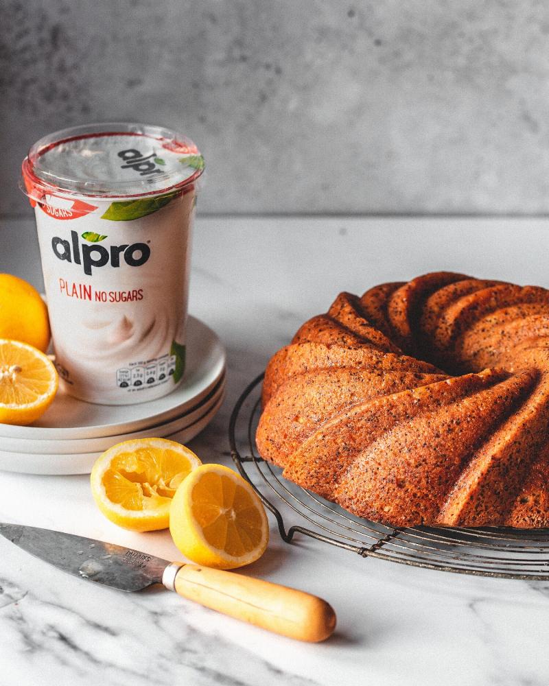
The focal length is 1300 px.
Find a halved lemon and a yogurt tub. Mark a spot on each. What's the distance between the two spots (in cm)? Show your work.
Halved lemon: pixel (140, 481), depth ≈ 67.8 cm
Yogurt tub: pixel (116, 255), depth ≈ 68.3 cm
Offset across the image ≈ 11.9 cm
Depth offset = 68.3 - 67.8 = 0.5 cm
Straight-line distance = sqrt(offset across the image^2 + depth offset^2) = sqrt(11.9^2 + 0.5^2) = 11.9 cm
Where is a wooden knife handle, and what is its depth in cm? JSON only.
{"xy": [254, 601], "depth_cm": 60.2}
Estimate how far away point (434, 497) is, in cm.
65.2
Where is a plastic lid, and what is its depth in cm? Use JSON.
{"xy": [110, 162], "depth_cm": 70.3}
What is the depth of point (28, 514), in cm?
68.5
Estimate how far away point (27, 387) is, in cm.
70.0
